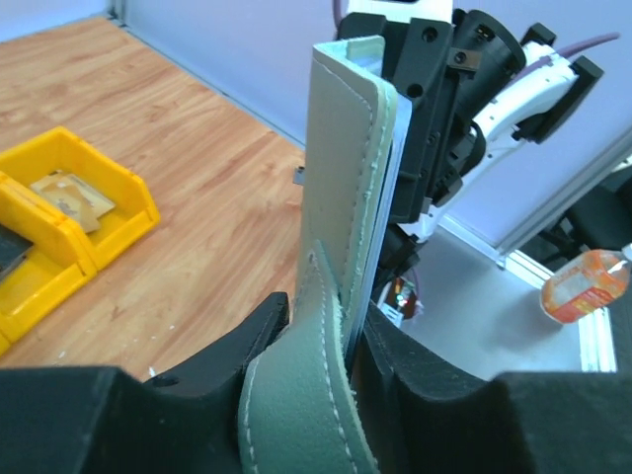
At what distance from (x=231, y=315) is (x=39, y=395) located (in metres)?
0.577

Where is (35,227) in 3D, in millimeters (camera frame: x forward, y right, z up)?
(503, -334, 11)

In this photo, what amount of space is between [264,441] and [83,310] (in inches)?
20.80

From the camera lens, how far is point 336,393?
2.83 inches

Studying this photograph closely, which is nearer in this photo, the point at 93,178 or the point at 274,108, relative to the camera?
the point at 93,178

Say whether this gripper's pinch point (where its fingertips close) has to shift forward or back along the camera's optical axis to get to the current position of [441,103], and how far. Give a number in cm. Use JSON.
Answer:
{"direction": "forward", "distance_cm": 7.1}

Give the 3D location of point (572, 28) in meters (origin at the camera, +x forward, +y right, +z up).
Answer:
(0.651, 0.394, 0.321)

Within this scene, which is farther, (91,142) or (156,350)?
(91,142)

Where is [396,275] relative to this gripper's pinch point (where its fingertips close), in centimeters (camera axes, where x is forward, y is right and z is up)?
(49.8, 12.2, -3.8)

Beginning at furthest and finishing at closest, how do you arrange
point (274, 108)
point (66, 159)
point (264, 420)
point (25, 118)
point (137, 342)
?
point (274, 108) → point (25, 118) → point (66, 159) → point (137, 342) → point (264, 420)

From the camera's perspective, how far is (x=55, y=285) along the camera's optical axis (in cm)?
48.4

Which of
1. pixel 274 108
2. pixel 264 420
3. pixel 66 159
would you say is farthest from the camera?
pixel 274 108

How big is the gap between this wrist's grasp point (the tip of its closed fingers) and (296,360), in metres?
0.070

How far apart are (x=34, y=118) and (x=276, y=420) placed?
2.544 ft

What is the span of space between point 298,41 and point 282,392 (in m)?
0.887

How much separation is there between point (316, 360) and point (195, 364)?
23 mm

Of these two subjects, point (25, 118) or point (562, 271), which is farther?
point (562, 271)

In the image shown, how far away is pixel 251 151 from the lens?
0.826 metres

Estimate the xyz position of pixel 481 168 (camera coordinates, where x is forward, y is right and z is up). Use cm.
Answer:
(55.3, 21.5, 8.9)

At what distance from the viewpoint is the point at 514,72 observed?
28.4 cm

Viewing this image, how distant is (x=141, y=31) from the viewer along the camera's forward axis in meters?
0.985

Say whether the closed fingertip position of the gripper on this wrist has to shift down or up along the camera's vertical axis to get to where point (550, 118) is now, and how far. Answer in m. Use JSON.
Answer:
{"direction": "up", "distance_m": 0.156}

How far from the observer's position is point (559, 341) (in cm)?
84.1

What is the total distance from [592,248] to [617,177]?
767mm

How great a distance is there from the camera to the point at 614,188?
2517mm

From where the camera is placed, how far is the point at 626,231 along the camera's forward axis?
7.188 feet

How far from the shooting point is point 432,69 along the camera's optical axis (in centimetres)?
19.8
